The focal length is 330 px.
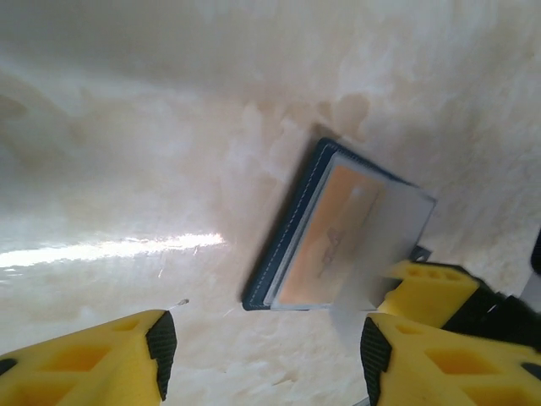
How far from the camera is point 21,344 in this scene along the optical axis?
0.128 metres

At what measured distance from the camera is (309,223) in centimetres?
18.3

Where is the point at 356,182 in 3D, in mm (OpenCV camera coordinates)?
(53, -14, 192)

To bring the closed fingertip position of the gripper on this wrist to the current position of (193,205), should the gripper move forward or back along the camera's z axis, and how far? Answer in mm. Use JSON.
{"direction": "forward", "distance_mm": 55}

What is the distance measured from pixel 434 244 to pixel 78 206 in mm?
294

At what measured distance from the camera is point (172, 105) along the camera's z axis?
0.418 feet

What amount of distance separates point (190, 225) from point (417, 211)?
0.177m

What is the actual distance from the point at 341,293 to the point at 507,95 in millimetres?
222

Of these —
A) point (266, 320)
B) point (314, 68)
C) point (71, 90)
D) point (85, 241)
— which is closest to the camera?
point (71, 90)

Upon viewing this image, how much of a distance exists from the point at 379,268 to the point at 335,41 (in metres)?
0.163

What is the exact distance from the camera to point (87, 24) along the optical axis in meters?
0.103

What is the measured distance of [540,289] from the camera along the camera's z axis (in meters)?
0.629

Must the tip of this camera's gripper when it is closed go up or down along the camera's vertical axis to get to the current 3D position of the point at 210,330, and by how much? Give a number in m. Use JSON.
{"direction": "down", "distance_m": 0.035}

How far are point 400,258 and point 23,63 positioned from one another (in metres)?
0.253

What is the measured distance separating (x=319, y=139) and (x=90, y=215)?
11.4 cm

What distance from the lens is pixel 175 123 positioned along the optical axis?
0.130m

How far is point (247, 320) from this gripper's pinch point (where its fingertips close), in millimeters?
111

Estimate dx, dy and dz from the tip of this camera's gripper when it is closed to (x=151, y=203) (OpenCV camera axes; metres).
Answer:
(-0.048, -0.035, 0.044)

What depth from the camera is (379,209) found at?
0.218 meters

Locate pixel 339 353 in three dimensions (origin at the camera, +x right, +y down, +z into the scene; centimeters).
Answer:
(6.3, 12.5, 28.1)

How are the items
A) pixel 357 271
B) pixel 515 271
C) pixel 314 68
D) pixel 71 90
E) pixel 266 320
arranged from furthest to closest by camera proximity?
pixel 515 271, pixel 357 271, pixel 266 320, pixel 314 68, pixel 71 90

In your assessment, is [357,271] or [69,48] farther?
[357,271]

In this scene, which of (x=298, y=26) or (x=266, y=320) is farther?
(x=266, y=320)

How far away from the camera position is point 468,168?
0.950ft

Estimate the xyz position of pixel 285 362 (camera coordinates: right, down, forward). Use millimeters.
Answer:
(15, 113, 239)

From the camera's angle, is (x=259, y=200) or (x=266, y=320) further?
(x=266, y=320)

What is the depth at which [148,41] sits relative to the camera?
0.114 meters
